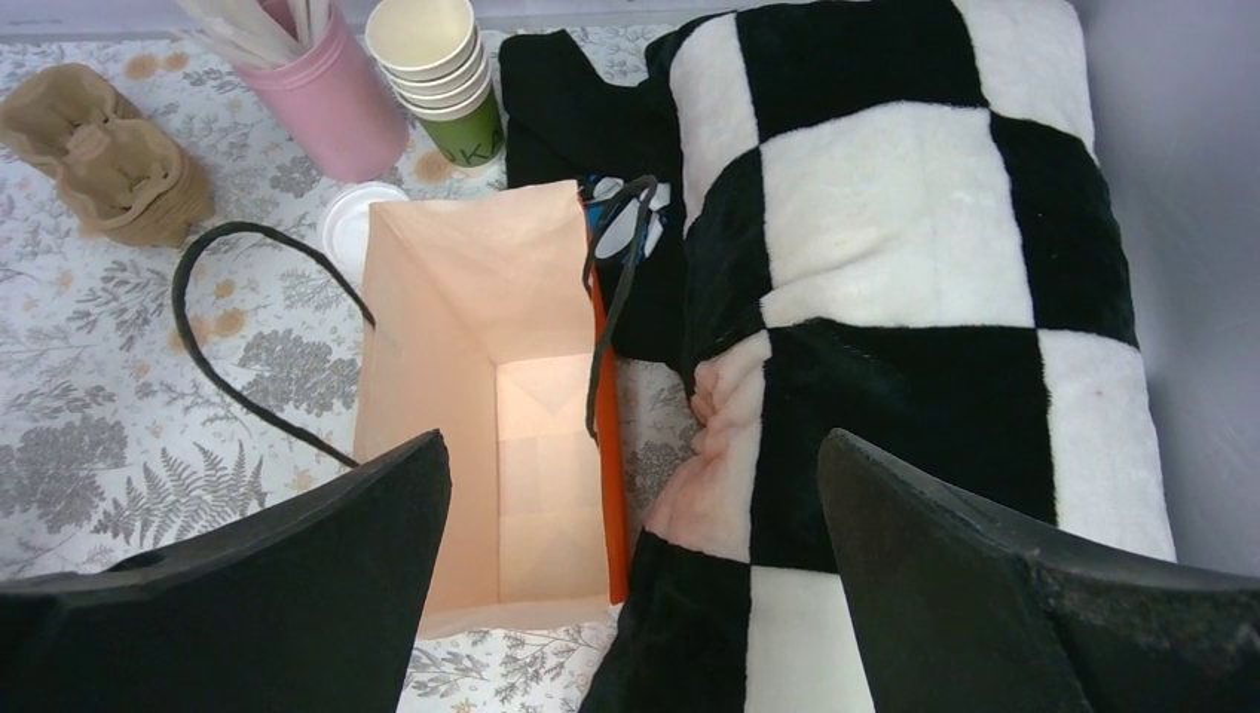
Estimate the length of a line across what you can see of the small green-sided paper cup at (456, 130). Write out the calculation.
Actual size ≈ 6.6 cm
Endpoints: (431, 139), (499, 118)
Apparent size = sqrt((499 - 431)^2 + (139 - 118)^2) = 71 px
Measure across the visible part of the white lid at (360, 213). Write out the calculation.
Actual size ≈ 8.6 cm
Endpoints: (333, 261), (379, 181)
Apparent size = sqrt((379 - 333)^2 + (261 - 181)^2) = 92 px
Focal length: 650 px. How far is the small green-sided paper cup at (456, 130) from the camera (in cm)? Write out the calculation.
Distance = focal length * actual size / apparent size = 650 * 6.6 / 71 = 60.4 cm
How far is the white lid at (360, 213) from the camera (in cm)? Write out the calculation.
Distance = focal length * actual size / apparent size = 650 * 8.6 / 92 = 60.8 cm
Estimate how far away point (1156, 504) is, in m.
0.364
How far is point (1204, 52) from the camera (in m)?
0.403
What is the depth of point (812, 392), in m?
0.377
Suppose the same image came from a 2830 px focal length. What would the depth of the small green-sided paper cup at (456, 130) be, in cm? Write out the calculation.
Distance = focal length * actual size / apparent size = 2830 * 6.6 / 71 = 263.1 cm
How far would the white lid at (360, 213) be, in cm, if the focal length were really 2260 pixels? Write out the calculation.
Distance = focal length * actual size / apparent size = 2260 * 8.6 / 92 = 211.3 cm
